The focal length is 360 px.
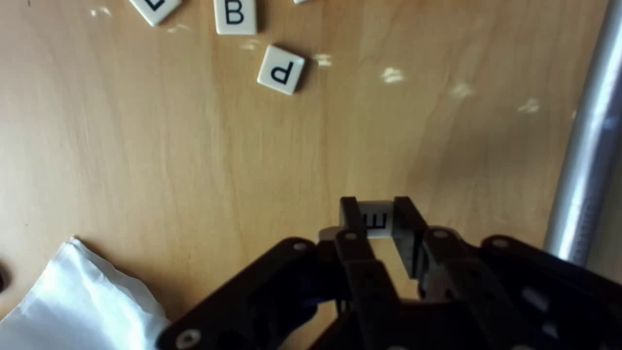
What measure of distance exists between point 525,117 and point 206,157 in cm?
16.7

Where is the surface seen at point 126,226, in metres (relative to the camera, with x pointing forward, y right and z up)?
(0.206, -0.108, -0.028)

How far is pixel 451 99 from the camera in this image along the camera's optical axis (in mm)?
180

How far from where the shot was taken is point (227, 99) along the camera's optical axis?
0.591 ft

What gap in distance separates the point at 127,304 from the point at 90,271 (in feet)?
0.097

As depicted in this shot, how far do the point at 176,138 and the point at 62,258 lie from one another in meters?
0.105

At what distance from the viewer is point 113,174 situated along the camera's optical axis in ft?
0.638

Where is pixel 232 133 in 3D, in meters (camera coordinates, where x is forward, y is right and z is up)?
(0.186, -0.042, 0.024)

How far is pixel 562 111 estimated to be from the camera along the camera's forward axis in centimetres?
18.2

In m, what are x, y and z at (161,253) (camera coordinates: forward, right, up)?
(0.213, -0.091, -0.045)

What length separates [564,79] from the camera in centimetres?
17.6

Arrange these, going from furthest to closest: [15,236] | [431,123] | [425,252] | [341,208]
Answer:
[15,236]
[431,123]
[341,208]
[425,252]

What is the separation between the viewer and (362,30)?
0.553 ft

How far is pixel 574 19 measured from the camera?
166 millimetres

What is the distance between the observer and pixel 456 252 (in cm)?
11.6

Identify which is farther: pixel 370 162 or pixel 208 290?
pixel 208 290

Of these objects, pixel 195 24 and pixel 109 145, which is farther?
pixel 109 145

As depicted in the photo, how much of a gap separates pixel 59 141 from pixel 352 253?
0.169 m

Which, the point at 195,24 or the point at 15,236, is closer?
the point at 195,24

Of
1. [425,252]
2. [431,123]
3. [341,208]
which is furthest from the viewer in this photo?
[431,123]

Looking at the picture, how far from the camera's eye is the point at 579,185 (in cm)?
17.7

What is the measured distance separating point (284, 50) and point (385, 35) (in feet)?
0.159

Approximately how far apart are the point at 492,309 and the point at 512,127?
132 millimetres
